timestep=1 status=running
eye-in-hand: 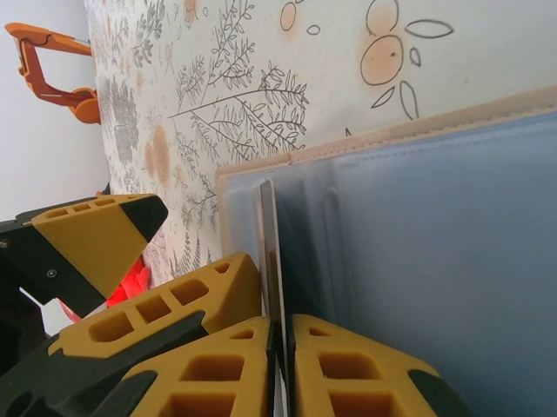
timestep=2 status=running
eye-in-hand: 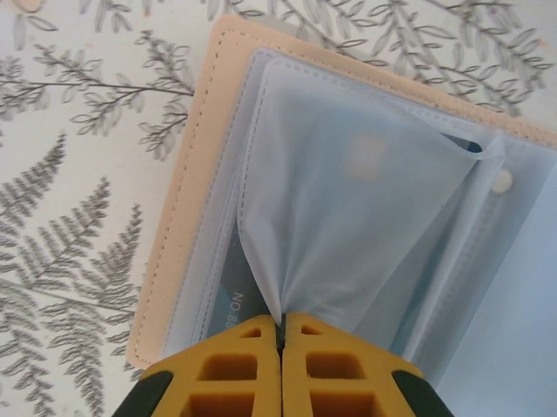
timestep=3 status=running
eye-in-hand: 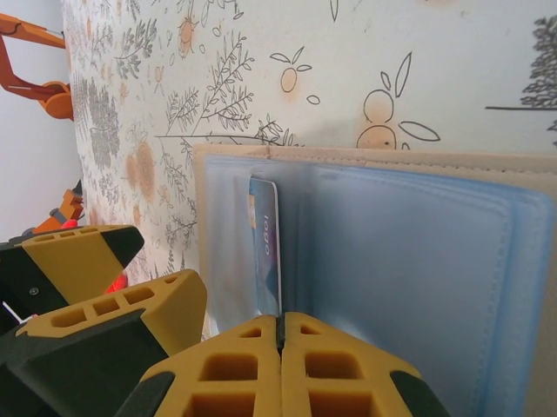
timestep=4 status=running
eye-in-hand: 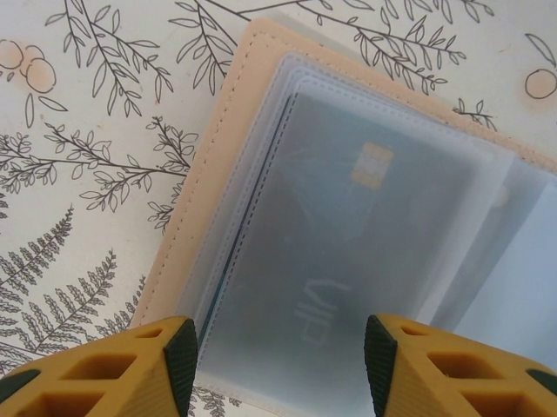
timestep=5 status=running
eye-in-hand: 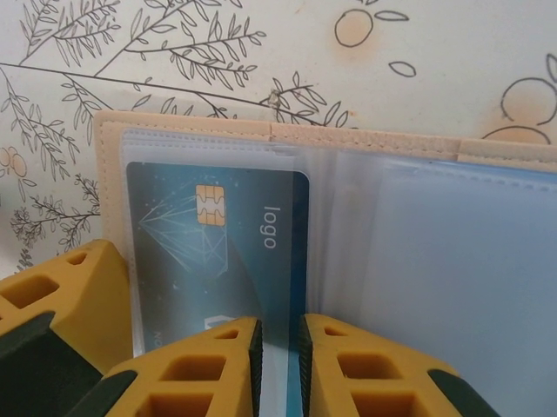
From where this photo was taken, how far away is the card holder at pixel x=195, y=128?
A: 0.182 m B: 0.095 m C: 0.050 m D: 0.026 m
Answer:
B
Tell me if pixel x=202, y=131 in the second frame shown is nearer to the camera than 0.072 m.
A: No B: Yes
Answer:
A
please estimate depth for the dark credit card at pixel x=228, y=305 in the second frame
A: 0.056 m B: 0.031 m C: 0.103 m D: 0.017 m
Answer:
C
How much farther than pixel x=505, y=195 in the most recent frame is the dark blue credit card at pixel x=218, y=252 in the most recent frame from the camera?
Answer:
0.025 m
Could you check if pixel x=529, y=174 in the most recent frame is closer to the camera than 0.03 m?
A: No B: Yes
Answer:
A
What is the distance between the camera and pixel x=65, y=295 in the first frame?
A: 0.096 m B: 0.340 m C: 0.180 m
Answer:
C
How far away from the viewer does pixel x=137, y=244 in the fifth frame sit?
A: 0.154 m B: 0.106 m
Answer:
B
